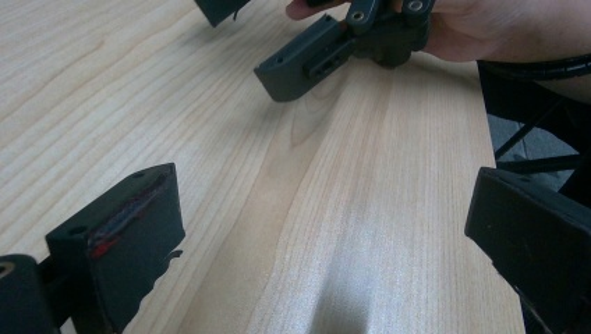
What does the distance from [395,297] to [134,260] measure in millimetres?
106

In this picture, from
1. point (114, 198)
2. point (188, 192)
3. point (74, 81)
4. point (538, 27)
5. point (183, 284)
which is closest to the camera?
point (114, 198)

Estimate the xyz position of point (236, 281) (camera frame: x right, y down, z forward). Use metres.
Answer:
(-0.023, 0.044, 0.117)

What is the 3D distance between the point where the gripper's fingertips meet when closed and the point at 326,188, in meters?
0.043

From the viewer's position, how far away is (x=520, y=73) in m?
0.220

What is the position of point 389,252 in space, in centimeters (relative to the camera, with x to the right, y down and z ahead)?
(4.4, 4.0, 14.2)

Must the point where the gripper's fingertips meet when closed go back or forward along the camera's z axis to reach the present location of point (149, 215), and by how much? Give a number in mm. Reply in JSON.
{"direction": "back", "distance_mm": 44}

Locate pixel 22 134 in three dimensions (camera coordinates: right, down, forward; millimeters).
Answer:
(-120, -15, 132)

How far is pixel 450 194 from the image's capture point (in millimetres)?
176

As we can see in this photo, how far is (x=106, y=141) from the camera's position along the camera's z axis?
5.52 inches

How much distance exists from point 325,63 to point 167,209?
9.2cm

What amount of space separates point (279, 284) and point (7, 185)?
0.371 ft

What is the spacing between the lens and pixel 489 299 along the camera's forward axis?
5.46 inches

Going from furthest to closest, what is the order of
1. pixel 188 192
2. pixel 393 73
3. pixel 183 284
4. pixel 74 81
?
1. pixel 393 73
2. pixel 74 81
3. pixel 188 192
4. pixel 183 284

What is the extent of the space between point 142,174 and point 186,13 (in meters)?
0.189

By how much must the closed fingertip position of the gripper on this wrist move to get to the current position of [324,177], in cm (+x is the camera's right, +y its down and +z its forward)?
(0.5, -0.2, 4.6)

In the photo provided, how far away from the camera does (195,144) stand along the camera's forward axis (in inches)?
6.00

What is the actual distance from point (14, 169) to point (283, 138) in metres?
0.119

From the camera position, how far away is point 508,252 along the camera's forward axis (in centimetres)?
7.7

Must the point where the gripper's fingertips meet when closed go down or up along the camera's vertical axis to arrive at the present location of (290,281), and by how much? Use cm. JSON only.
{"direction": "down", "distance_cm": 3.9}

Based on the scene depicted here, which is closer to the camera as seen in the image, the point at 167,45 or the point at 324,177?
the point at 324,177

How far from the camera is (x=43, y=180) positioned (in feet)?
0.400

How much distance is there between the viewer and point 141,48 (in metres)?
0.185

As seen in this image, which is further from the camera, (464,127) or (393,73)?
(393,73)

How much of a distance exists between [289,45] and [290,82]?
1.5cm

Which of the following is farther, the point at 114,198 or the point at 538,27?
the point at 538,27

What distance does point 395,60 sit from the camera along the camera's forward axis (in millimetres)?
241
